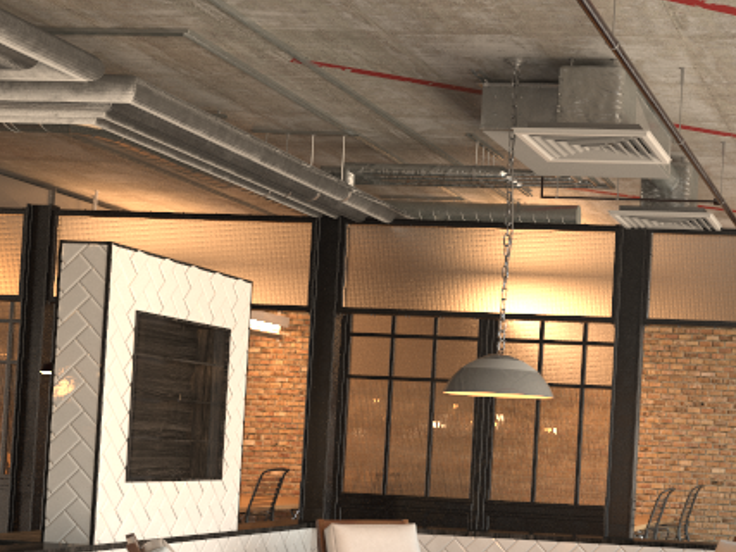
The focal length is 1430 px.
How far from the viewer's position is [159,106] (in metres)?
6.75

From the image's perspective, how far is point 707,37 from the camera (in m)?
6.06

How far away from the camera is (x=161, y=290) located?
7.00m

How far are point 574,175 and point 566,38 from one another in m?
1.85

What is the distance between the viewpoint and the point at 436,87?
7448 millimetres

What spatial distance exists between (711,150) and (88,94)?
11.4ft

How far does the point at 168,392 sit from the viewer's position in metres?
7.07

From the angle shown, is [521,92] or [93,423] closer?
[93,423]

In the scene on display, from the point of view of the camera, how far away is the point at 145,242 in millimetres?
10038

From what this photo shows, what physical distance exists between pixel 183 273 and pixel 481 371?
5.16 feet

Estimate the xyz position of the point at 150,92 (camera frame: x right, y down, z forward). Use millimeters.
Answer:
(-873, -763, 6658)

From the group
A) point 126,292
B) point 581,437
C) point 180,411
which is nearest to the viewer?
point 126,292

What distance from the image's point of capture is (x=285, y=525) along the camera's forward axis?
27.1 feet

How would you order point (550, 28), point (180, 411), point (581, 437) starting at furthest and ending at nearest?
point (581, 437) > point (180, 411) > point (550, 28)

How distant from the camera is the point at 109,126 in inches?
289

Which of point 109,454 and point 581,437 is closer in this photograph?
point 109,454

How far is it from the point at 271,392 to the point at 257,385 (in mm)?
159

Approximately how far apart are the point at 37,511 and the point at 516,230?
3.65 metres

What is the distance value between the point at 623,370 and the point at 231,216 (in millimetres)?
2743

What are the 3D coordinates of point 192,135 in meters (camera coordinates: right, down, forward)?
(-0.79, -0.65, 7.40)

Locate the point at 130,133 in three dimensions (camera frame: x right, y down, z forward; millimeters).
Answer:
(-1079, -659, 7492)

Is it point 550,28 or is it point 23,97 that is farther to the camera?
point 23,97

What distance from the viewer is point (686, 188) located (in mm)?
8428
